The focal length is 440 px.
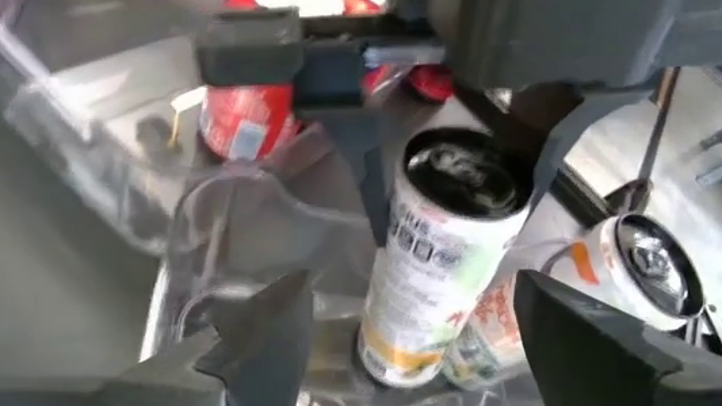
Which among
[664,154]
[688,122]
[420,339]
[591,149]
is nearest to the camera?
[420,339]

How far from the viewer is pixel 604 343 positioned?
7.0 centimetres

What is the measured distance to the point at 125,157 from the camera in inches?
11.29

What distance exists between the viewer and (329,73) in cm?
14.4

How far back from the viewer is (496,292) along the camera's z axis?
0.266 metres

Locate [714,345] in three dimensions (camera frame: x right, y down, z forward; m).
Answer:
(0.367, 0.149, 0.439)

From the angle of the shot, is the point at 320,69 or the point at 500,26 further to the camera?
the point at 320,69

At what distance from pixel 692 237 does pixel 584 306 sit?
8.802 feet

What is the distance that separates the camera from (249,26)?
0.135 metres

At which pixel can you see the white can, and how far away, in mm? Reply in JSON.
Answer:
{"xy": [446, 252], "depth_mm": 171}

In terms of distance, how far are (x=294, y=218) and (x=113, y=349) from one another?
0.139 meters

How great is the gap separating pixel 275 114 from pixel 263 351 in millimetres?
215

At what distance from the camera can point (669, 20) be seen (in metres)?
0.098

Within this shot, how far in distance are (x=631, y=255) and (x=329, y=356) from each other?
179mm

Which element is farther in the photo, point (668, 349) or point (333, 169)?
point (333, 169)

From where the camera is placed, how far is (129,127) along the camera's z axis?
0.299m

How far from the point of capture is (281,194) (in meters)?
0.325

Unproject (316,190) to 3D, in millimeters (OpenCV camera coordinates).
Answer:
(-34, -10, 342)
